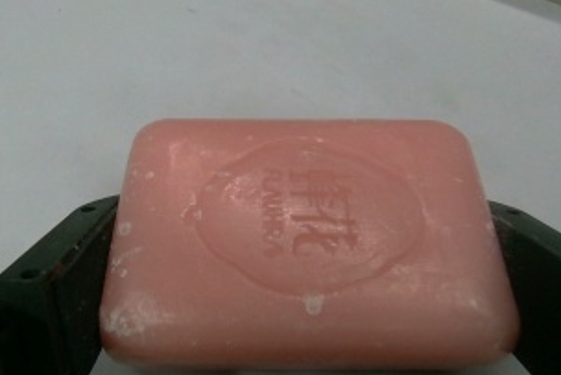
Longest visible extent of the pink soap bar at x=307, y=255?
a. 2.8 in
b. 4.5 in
a.

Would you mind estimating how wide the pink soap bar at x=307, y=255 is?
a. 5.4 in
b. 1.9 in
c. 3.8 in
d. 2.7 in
b.

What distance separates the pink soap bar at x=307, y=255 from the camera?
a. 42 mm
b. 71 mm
b.

